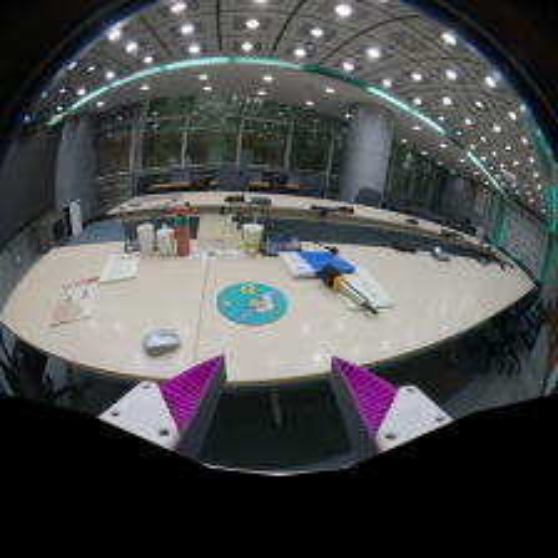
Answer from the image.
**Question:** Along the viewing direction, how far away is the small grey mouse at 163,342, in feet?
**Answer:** 1.5 feet

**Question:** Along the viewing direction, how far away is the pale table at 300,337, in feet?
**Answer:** 1.9 feet

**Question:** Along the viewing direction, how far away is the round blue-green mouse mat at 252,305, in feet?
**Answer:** 2.2 feet

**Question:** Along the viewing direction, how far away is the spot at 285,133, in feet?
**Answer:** 15.5 feet

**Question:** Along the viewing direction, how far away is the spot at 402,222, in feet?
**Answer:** 8.0 feet

